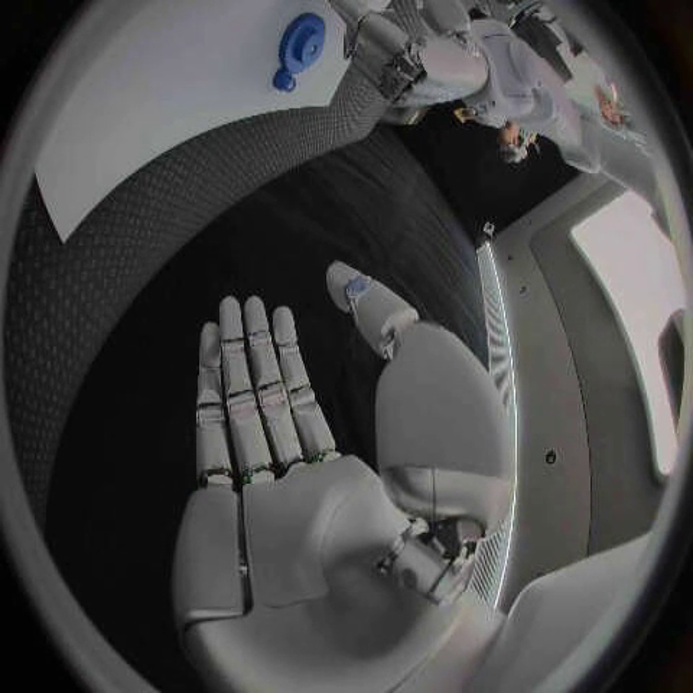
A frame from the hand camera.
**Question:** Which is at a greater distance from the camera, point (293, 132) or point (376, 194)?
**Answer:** Point (376, 194)

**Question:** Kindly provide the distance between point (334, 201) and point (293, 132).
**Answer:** 81.9 cm

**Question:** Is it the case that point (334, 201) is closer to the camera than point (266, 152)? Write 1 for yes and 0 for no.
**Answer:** 0

